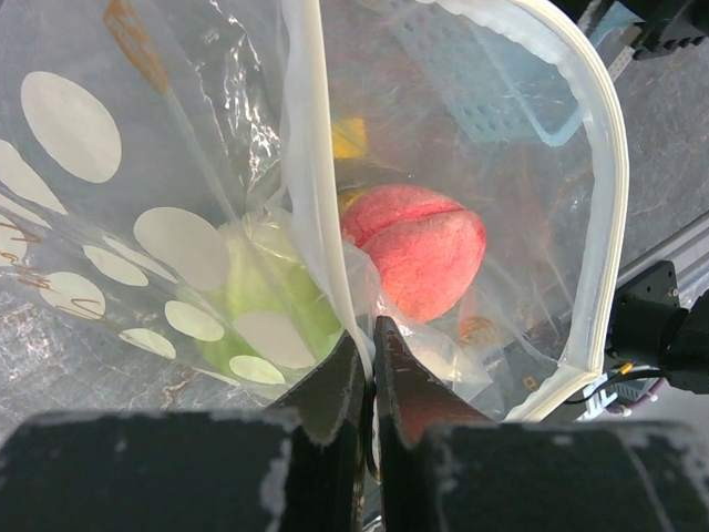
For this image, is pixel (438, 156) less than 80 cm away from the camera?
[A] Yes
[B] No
[A]
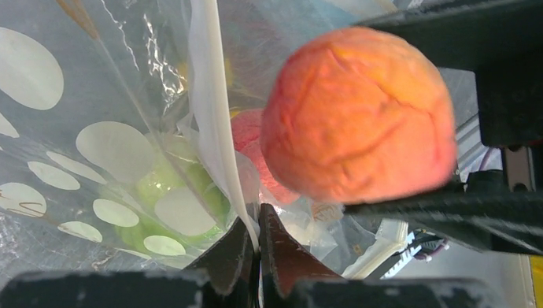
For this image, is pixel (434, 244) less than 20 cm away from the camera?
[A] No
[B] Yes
[A]
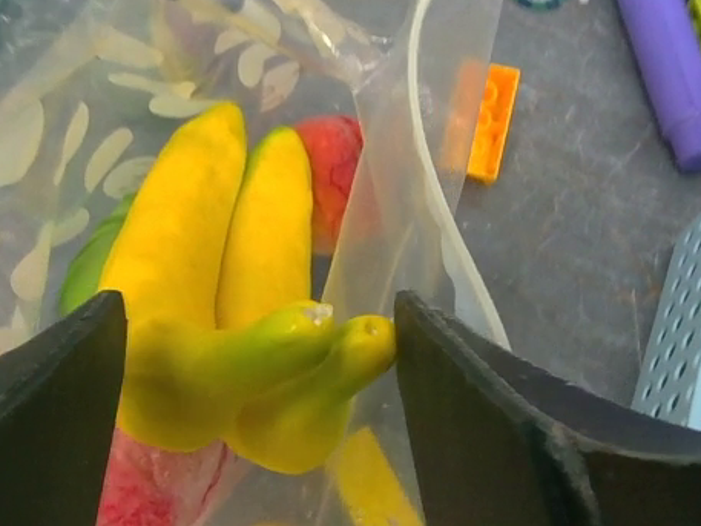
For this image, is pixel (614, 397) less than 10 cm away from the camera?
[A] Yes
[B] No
[B]
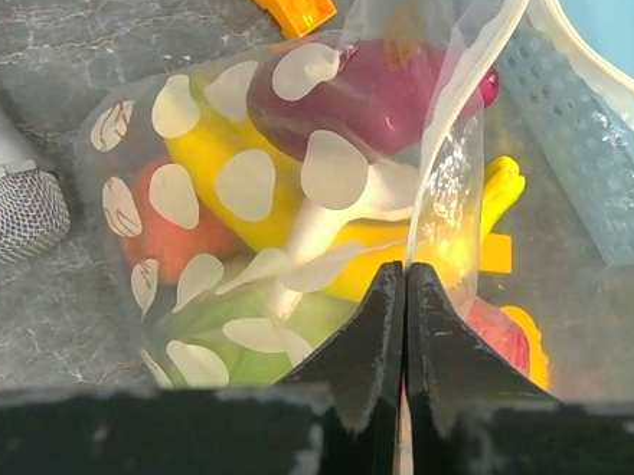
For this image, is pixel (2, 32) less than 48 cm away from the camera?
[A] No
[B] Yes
[B]
